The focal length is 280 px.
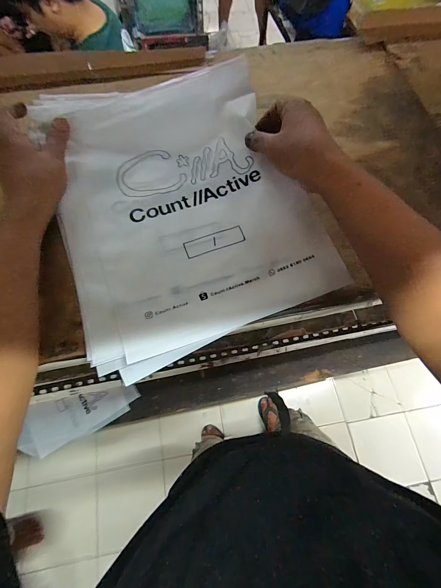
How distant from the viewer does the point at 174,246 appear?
0.35 m

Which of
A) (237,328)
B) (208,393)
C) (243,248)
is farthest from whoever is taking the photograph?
(208,393)

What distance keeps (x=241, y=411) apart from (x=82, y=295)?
4.156 feet

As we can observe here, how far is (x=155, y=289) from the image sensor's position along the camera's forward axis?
0.32m

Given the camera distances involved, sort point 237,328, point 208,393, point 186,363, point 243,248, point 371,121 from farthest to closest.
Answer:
point 208,393 → point 186,363 → point 371,121 → point 243,248 → point 237,328

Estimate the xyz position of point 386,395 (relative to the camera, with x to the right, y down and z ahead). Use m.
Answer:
(0.829, 0.509, 1.391)

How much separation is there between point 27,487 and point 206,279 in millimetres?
1657

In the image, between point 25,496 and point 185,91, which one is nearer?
point 185,91

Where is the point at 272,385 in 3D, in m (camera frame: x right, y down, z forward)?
(0.185, 0.326, 0.996)

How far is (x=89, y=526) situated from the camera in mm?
1236

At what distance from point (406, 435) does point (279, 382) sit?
2.511ft

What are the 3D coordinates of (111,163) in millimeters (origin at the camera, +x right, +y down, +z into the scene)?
(-147, -177, 376)

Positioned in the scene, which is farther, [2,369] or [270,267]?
[270,267]

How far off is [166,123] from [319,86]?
0.28m

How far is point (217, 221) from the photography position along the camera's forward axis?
35.9 cm

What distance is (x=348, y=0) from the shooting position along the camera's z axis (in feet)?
4.30

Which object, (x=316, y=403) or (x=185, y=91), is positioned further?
(x=316, y=403)

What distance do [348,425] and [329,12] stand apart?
2.06 metres

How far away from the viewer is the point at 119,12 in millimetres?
1747

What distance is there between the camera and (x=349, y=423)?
1361mm

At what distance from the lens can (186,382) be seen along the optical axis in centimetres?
100.9

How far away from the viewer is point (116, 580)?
0.25 metres

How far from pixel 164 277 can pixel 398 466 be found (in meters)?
1.49
